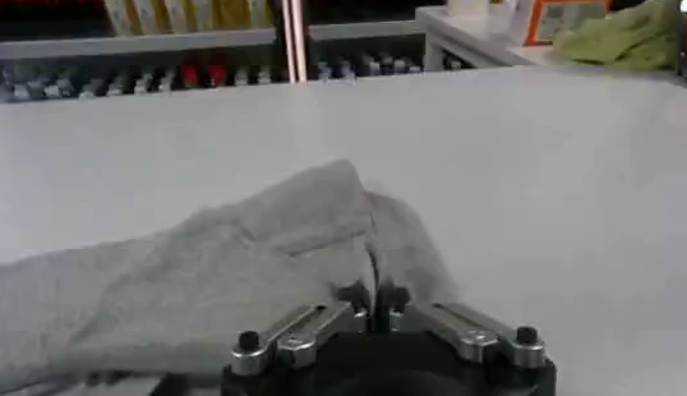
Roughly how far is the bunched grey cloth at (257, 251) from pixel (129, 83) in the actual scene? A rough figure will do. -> 130 cm
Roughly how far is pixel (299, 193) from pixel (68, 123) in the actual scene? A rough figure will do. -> 33 cm
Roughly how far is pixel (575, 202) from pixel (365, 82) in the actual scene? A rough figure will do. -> 33 cm
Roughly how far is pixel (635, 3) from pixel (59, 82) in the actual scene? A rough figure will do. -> 158 cm
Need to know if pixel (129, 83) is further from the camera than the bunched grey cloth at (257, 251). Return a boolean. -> True
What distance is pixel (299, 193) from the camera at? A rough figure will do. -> 29 cm
